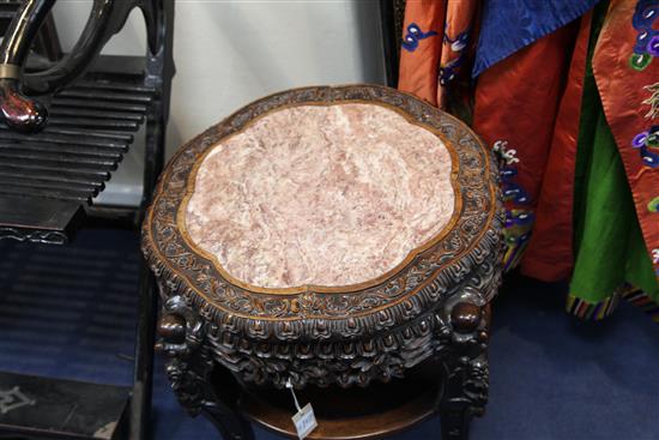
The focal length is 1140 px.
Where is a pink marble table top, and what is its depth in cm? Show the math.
Location: (321, 197)
Opposite edges: (185, 218), (451, 173)
Span in the image = √((451 − 185)² + (218 − 173)²) = 270 px
Real span ≈ 32.4 cm
Distance = focal length × real span / span in the image = 1140 × 32.4 / 270 = 136.8 cm
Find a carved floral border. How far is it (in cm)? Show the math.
Location: (319, 305)
Opposite edges: (150, 265), (502, 215)
Span in the image = √((502 − 150)² + (265 − 215)²) = 356 px
Real span ≈ 40.2 cm
Distance = focal length × real span / span in the image = 1140 × 40.2 / 356 = 128.7 cm
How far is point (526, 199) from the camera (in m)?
1.624
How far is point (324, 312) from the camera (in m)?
1.251
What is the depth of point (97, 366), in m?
1.806
